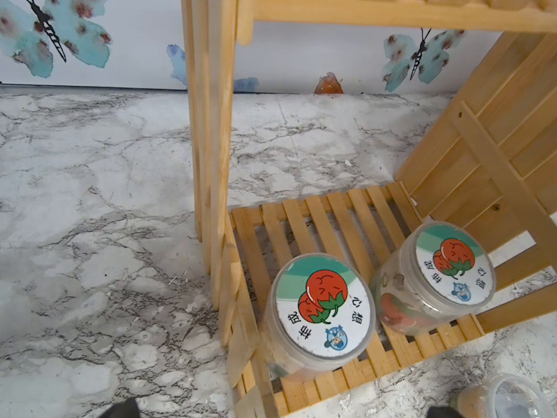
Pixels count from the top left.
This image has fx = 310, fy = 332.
(1) What would you say the width of the cup lid at (320,292) is, in cm? A rough figure will do.
Solution: 8cm
(2) I'd like the distance from the camera to the cup lid at (320,292). I need it in cm. A rough figure will do.
Solution: 24cm
